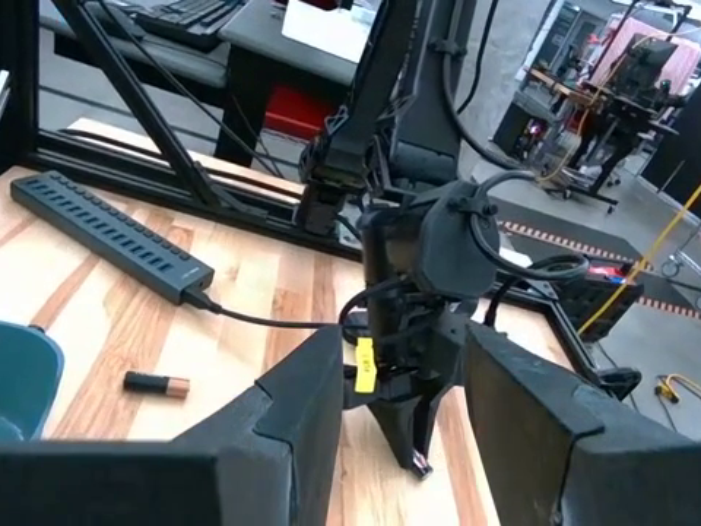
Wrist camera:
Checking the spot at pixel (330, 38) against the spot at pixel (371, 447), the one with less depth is the spot at pixel (371, 447).
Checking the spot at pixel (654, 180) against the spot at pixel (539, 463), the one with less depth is the spot at pixel (539, 463).
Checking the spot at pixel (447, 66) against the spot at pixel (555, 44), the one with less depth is the spot at pixel (447, 66).
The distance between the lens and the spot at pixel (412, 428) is 39.4 cm.
